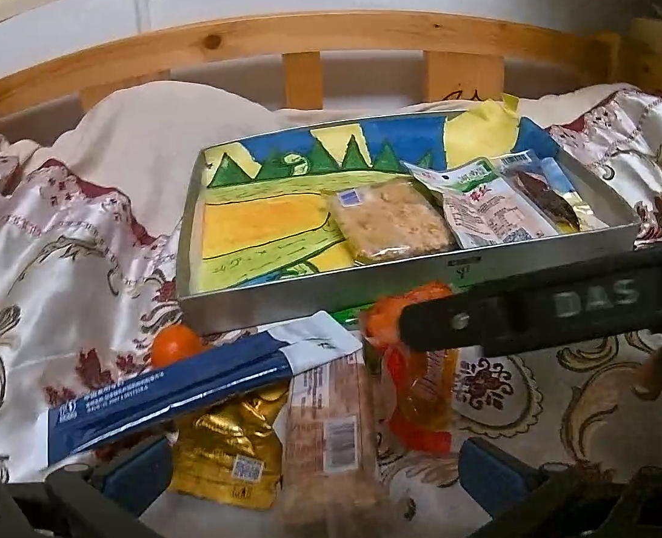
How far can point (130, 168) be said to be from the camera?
0.43 m

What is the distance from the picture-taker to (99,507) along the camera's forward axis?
0.07m

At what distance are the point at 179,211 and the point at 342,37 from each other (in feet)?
0.98

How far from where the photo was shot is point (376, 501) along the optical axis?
0.481 feet

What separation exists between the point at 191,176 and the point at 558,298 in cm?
37.1

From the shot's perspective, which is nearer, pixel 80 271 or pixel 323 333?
pixel 323 333

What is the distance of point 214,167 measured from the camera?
1.510ft

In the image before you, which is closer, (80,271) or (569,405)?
(569,405)

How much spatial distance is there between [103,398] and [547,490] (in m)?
0.21

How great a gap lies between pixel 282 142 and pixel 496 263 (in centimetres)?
27.4

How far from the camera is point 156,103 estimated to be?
17.96 inches

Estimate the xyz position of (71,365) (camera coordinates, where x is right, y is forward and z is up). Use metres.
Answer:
(-0.157, 0.235, -0.054)

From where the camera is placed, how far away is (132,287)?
1.126 ft

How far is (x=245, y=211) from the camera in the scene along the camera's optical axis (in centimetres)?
40.5

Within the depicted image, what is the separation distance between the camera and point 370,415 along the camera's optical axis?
18.6 centimetres

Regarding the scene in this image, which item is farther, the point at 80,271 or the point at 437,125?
the point at 437,125

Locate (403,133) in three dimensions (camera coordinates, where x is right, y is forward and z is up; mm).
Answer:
(80, 480, 152)
